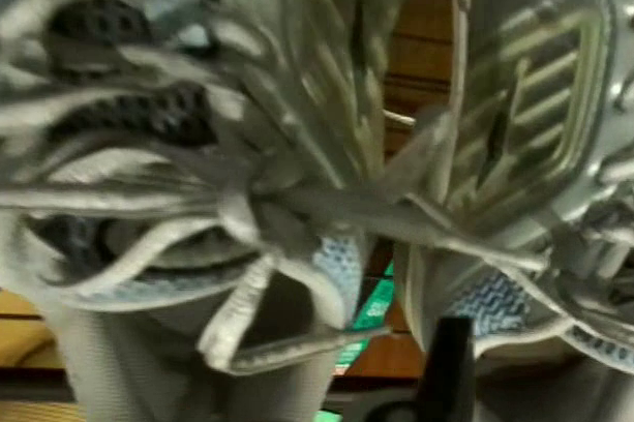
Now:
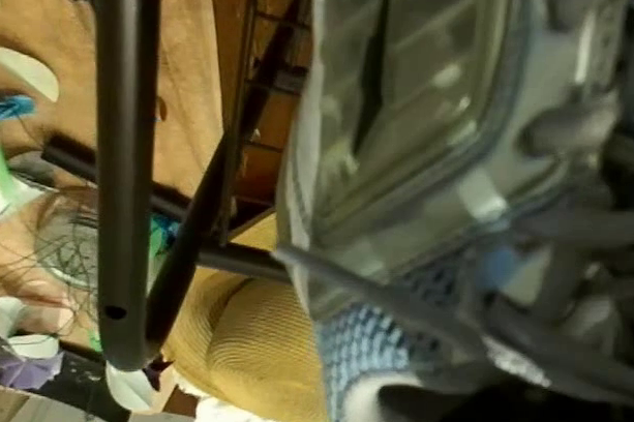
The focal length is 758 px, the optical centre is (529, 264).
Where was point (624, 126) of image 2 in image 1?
moved
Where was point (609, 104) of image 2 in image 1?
moved
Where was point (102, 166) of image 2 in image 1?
out of view
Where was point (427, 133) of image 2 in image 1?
moved
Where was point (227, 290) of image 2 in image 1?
out of view
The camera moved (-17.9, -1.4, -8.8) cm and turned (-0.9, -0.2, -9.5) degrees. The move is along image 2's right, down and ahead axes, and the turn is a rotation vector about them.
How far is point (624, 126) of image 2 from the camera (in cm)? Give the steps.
Match in image 1: it moved, so can't triangulate
Depth by eye ≈ 10.8 cm
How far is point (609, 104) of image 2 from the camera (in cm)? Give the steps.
Match in image 1: it moved, so can't triangulate
Depth by eye ≈ 10.4 cm
